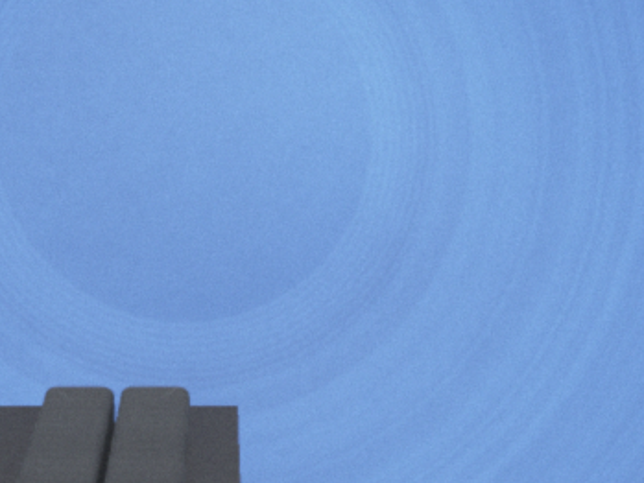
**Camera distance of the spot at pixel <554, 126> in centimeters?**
18.6

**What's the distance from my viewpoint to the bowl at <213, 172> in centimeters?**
18.9

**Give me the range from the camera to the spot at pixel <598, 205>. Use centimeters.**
17.9

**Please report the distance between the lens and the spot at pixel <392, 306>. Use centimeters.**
19.2

